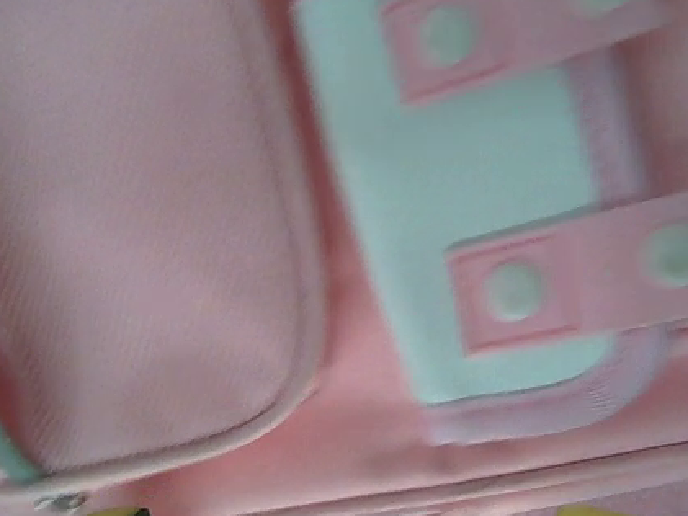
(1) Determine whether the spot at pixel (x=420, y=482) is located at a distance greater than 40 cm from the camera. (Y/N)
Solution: N.
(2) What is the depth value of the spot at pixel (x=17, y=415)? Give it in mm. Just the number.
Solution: 172
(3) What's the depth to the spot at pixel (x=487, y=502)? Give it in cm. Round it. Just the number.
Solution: 16
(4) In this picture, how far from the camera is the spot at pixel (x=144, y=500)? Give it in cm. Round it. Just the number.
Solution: 18
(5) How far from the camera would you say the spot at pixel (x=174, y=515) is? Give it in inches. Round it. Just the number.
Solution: 7
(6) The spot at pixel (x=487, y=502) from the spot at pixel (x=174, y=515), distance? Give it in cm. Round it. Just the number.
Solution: 9
